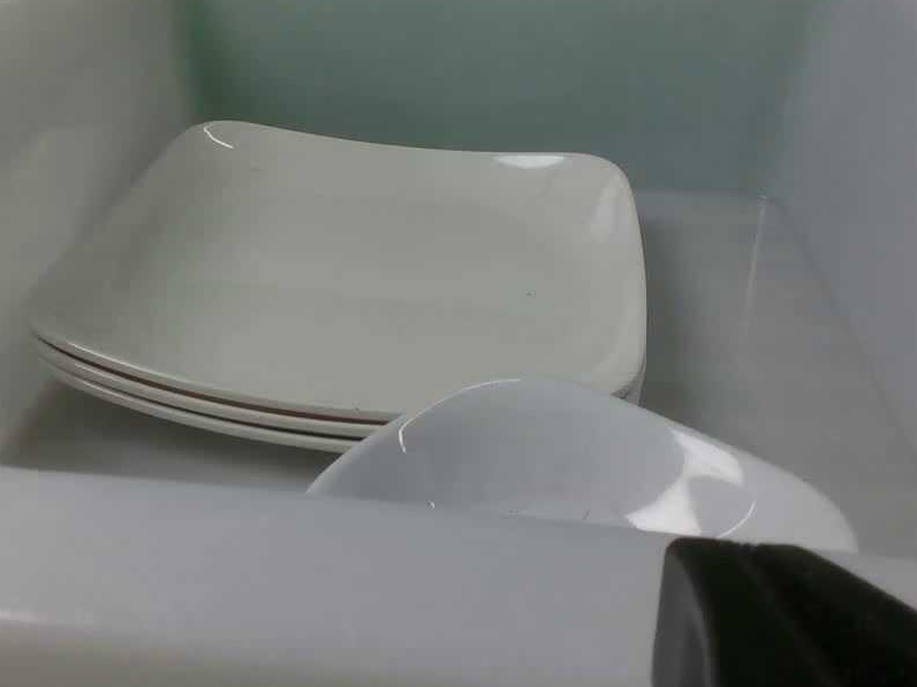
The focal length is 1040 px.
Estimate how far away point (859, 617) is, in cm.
9.5
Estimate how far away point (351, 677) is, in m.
0.130
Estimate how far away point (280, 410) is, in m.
0.355
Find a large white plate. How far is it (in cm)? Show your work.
Position in the image: (333, 277)
Opposite edges: (75, 250), (645, 303)
Size in the image = sqrt((645 - 75)**2 + (303 - 250)**2) = 572 px
True size ~ 23.5 cm
Distance from the camera = focal length * true size / size in the image = 1040 * 23.5 / 572 = 42.7 cm
